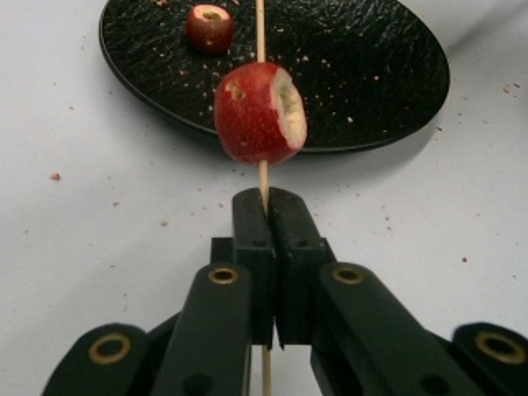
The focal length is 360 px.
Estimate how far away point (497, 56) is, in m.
0.267
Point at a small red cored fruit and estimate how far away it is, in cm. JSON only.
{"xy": [258, 106], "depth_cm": 8.3}
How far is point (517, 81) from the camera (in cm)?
25.0
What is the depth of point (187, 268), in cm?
14.5
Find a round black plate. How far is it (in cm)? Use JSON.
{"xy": [357, 50], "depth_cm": 23.4}
